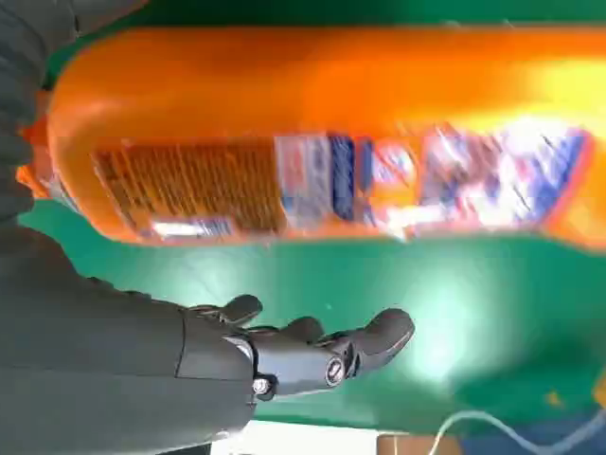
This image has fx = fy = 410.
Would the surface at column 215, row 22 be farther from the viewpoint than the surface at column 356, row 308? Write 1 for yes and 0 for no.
0
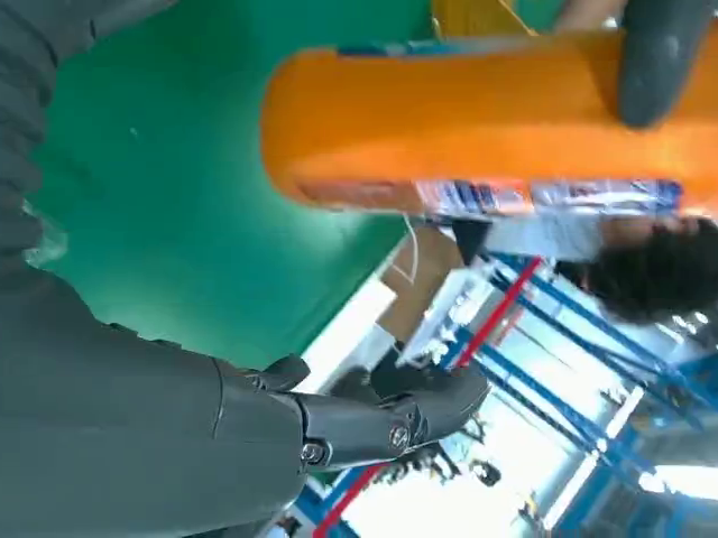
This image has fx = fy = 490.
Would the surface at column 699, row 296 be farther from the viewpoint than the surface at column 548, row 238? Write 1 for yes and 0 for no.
0
